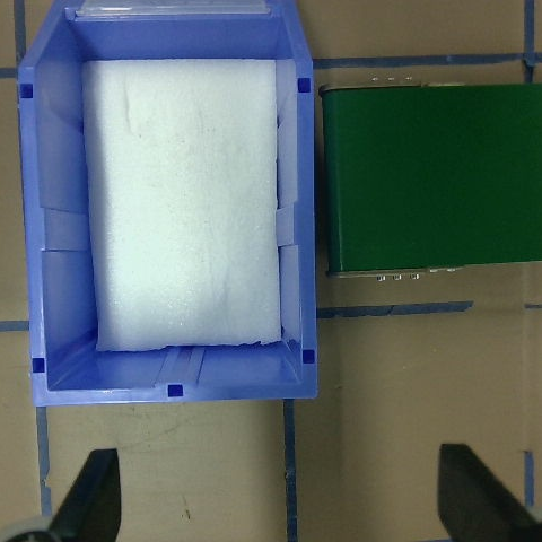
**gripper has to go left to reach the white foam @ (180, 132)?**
yes

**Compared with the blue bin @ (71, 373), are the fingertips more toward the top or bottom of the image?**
bottom

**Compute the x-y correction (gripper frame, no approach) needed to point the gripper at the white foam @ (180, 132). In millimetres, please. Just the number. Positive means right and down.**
[-64, -147]

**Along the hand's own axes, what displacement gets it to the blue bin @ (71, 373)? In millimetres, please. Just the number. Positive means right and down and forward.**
[-141, 49, 243]

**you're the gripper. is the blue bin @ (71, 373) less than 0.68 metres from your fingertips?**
yes

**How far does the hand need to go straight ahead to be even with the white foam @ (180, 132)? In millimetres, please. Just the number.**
326

